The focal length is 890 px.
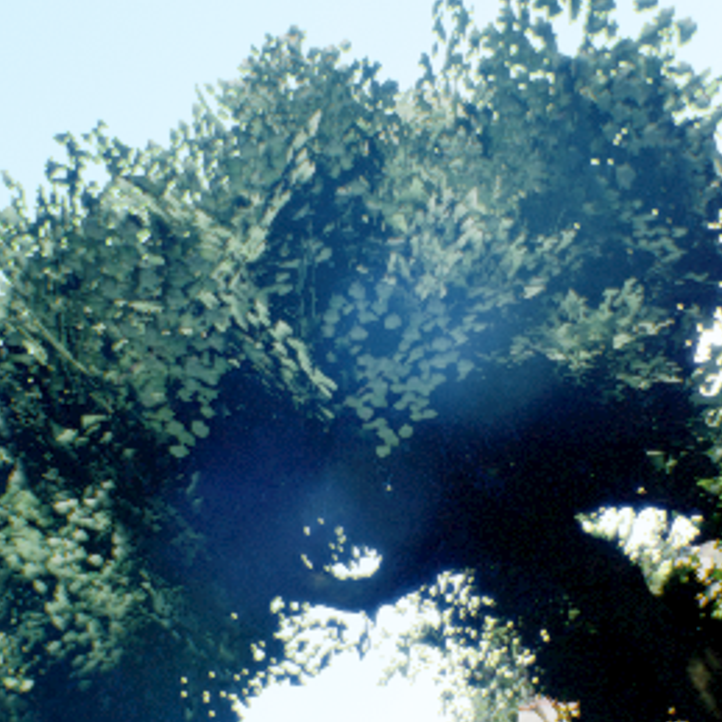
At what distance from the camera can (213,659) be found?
17553 millimetres

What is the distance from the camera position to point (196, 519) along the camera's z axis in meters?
21.8

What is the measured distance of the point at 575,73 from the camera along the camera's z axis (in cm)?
2017

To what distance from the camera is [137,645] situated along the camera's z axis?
19.6m

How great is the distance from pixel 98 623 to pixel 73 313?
313 inches

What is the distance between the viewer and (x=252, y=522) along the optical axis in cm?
2205

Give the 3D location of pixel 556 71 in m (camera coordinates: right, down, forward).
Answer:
(4.40, -6.44, 20.52)

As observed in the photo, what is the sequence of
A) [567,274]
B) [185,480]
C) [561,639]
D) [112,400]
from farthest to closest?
[561,639]
[567,274]
[185,480]
[112,400]

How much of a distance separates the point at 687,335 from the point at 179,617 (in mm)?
17029

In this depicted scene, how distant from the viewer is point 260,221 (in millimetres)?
15743

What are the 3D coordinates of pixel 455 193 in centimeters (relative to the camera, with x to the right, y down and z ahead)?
(185, -318, 1754)

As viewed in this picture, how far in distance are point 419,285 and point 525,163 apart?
362 cm

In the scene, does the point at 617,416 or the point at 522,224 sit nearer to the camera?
the point at 617,416

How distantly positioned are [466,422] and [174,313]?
36.7ft

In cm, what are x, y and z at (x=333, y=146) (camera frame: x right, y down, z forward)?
(-46, -357, 1542)

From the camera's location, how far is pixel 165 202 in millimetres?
16525

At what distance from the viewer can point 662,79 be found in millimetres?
22538

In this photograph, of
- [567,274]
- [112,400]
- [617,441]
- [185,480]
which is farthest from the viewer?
[617,441]

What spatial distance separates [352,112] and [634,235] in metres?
7.56

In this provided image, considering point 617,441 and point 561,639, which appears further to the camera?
point 561,639

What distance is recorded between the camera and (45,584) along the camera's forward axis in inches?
732

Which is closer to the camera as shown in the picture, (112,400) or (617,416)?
(112,400)

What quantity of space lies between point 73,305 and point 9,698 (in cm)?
1953
